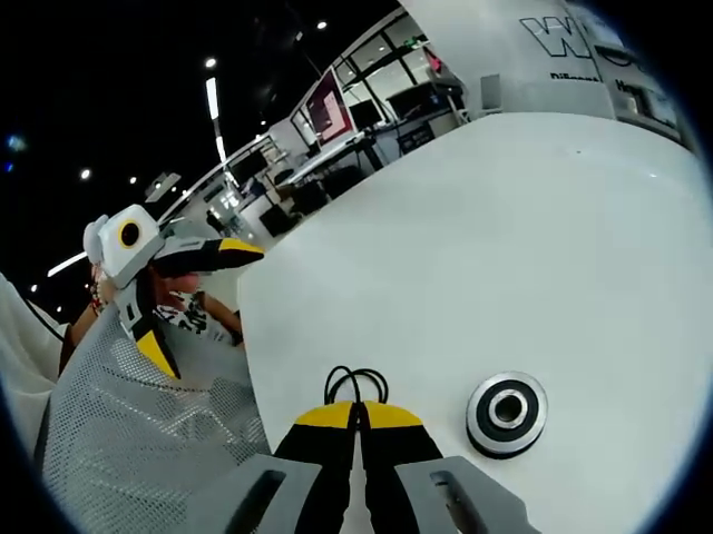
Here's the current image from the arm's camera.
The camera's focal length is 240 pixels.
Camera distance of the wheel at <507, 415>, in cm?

About 8.0 centimetres from the camera.

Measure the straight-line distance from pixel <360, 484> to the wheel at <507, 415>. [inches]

It comes to 3.5 inches.

